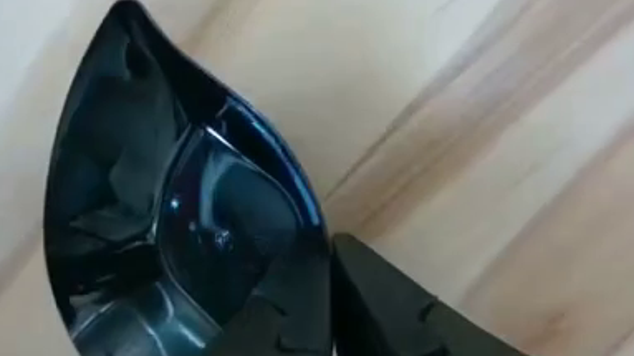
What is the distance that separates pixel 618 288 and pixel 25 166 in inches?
6.84

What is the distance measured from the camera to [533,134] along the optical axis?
0.147 metres

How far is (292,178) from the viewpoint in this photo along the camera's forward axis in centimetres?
10.8

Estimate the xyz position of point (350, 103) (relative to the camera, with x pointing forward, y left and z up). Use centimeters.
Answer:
(14.7, -0.9, 2.0)

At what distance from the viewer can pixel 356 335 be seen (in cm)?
8.3

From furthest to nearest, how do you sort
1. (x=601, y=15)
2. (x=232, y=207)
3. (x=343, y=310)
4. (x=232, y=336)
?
(x=601, y=15) → (x=232, y=207) → (x=343, y=310) → (x=232, y=336)

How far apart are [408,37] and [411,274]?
66 millimetres

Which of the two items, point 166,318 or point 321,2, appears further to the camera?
point 321,2

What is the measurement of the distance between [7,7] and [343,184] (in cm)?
10.7

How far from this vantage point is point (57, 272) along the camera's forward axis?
0.126m

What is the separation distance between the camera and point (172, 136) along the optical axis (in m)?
0.114

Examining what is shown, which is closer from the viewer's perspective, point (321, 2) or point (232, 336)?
point (232, 336)

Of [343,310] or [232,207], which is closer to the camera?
[343,310]

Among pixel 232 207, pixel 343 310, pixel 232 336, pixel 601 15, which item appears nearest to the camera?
pixel 232 336

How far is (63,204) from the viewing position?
4.83 inches

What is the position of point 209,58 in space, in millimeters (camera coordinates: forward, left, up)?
(146, 30, 33)

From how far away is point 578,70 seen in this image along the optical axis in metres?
0.143

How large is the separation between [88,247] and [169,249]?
0.069ft

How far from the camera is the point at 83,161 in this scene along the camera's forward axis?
0.391 ft

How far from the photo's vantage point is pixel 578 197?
0.150m

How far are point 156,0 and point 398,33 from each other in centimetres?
6.6

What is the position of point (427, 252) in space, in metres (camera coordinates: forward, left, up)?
(0.155, -0.031, -0.021)

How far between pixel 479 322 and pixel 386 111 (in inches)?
2.62
